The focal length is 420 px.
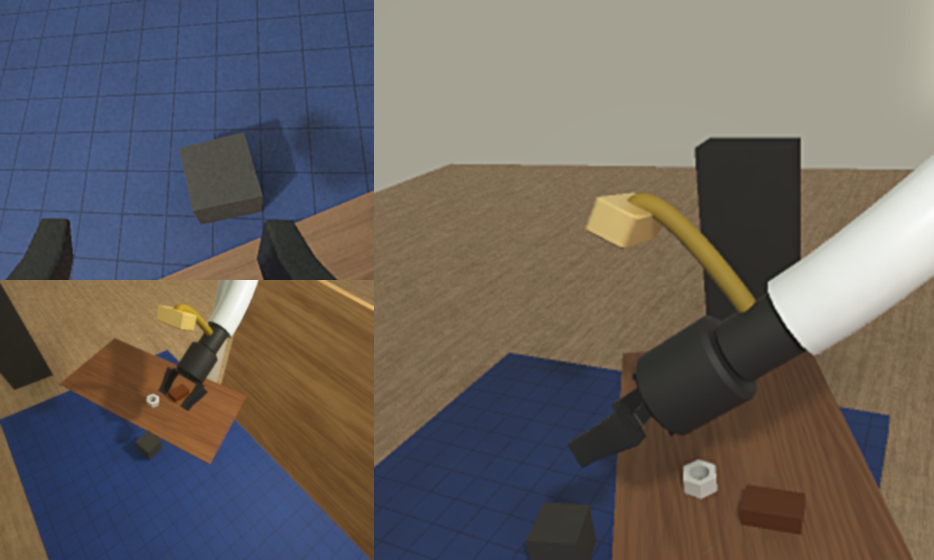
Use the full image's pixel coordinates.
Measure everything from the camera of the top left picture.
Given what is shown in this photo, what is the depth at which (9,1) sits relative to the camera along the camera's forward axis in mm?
425

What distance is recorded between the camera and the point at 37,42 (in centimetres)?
39.7

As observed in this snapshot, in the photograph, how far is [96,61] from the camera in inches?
14.83

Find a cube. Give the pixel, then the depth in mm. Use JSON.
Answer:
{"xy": [221, 178], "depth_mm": 272}

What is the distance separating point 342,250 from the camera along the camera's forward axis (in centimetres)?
28.6

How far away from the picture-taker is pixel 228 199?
26.6 centimetres

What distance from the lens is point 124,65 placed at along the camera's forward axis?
37.0cm
